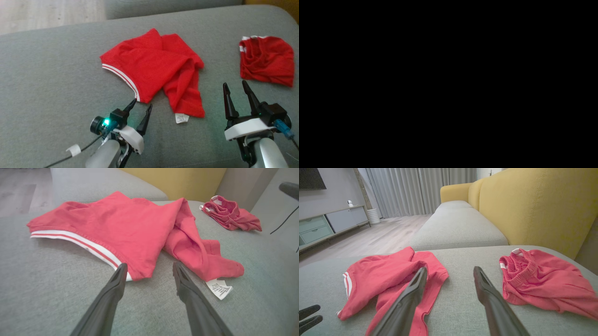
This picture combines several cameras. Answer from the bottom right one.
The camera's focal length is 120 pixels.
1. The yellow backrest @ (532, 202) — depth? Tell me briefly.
It's about 0.444m away.
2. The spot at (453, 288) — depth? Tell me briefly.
It's about 0.245m away.
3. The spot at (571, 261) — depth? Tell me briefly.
It's about 0.335m away.
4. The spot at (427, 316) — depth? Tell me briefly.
It's about 0.198m away.
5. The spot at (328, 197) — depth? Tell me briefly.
It's about 2.021m away.
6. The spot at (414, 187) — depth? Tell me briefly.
It's about 3.194m away.
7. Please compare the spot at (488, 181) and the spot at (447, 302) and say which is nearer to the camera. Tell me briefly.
It looks like the spot at (447, 302) is nearer.
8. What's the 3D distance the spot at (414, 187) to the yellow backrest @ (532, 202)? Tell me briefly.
Close to 3.559m.
